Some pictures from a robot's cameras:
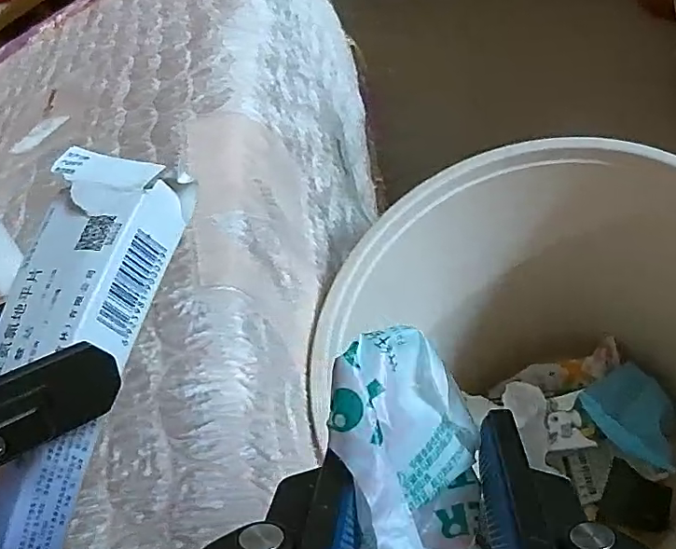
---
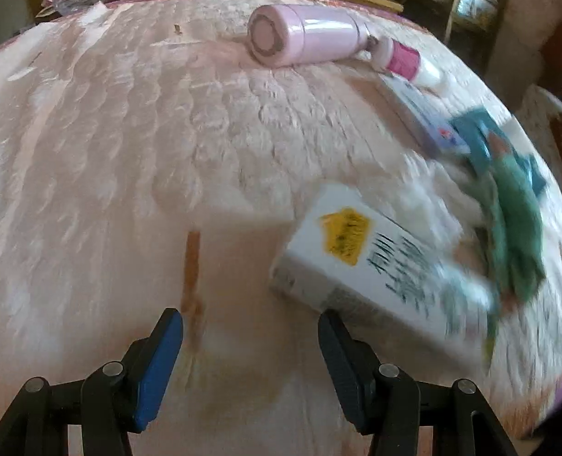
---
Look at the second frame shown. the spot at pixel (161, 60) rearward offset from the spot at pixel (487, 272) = 8.3 centimetres
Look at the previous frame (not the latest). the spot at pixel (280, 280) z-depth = 28.0 centimetres
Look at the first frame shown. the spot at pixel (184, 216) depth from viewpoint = 17.2 centimetres
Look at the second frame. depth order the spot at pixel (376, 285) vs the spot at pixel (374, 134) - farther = the spot at pixel (374, 134)
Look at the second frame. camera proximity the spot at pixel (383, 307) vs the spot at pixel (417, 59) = the spot at pixel (383, 307)
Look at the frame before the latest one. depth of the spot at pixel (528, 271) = 40.7 centimetres
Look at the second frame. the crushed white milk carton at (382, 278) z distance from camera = 10.8 centimetres
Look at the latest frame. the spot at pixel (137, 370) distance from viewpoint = 6.8 centimetres
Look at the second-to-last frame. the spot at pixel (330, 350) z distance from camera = 29.8 centimetres
